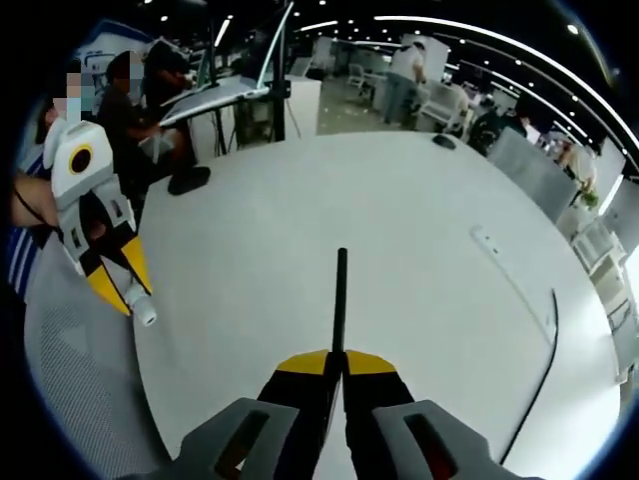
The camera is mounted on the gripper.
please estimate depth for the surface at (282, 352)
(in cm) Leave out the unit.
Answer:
19.9
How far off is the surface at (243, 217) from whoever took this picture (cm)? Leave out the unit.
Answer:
31.4
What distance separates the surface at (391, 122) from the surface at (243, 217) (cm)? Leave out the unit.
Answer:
352.7
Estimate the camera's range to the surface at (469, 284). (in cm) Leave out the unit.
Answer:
27.4
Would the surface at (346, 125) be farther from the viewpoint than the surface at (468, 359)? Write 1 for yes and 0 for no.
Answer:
1
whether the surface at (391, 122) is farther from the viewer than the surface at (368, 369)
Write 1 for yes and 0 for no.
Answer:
1
